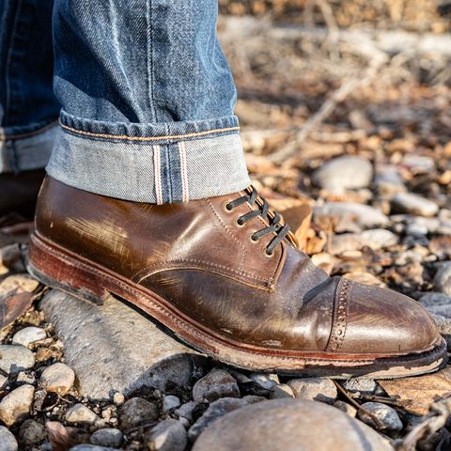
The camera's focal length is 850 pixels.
the leather sole edge at (205,342) actual length = 0.294 m
the brown leather boot at (229,285) breadth = 0.113 m
farthest of the brown leather boot at (229,285) and the round pebble at (344,174) = the round pebble
the round pebble at (344,174) real-world length = 0.069 m
direct distance the leather sole edge at (205,342)–the large flat stone at (116,348) = 0.062 m
